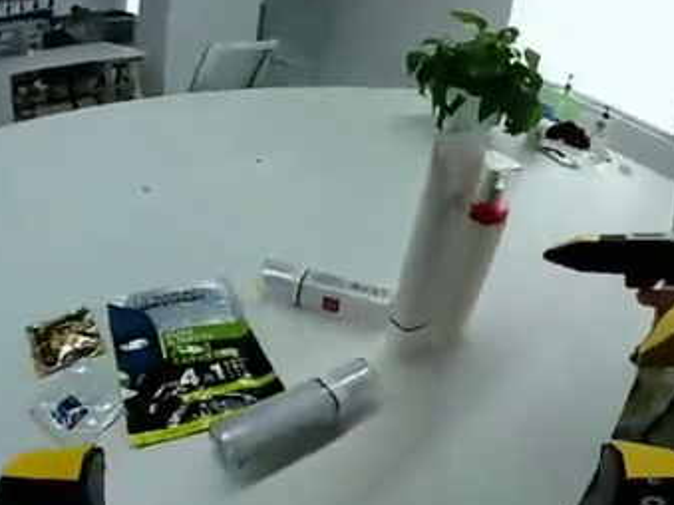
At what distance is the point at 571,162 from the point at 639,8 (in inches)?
61.03

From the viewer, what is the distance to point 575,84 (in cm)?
205.2

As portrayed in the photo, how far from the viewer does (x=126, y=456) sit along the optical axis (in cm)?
22.6

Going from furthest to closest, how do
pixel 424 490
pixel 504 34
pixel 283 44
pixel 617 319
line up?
1. pixel 283 44
2. pixel 504 34
3. pixel 617 319
4. pixel 424 490

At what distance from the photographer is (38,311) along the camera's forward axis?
315 millimetres

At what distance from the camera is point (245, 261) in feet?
1.43

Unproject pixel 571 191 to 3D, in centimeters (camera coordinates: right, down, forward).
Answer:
(54.2, -14.3, 85.8)

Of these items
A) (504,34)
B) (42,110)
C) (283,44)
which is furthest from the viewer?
(283,44)

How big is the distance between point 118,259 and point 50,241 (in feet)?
0.35

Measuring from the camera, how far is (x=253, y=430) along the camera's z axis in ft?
0.77

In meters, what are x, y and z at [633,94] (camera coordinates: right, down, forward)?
(1.665, -0.905, 1.815)

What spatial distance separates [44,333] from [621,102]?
2.63m

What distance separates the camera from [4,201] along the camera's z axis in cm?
46.7

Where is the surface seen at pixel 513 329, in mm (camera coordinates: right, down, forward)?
(182, 78, 401)

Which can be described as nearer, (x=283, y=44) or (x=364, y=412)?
(x=364, y=412)

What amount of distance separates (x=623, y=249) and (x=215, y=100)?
1.02m

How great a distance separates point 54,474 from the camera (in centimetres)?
7.5

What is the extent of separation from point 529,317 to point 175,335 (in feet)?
1.17

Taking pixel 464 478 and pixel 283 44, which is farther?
pixel 283 44

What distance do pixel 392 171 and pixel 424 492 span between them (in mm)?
579

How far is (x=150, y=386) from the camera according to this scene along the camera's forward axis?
27.5 cm

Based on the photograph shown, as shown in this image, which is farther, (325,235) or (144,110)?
(144,110)

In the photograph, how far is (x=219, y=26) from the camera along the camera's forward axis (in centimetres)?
266.5
